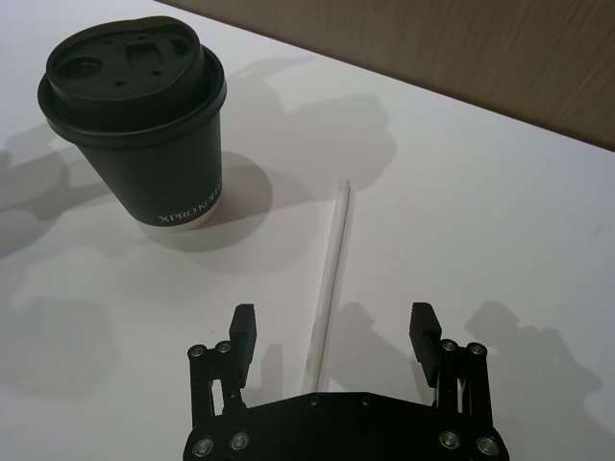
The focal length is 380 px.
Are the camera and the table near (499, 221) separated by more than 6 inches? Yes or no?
Yes.
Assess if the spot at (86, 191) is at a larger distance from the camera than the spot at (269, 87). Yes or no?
No.
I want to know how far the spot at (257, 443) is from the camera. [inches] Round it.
4 inches.
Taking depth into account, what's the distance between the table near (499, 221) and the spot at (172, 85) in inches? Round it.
9 inches.
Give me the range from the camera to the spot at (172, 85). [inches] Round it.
7 inches.
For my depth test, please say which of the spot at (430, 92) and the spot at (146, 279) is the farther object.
The spot at (430, 92).
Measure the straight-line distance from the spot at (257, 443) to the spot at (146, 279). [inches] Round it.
6 inches.
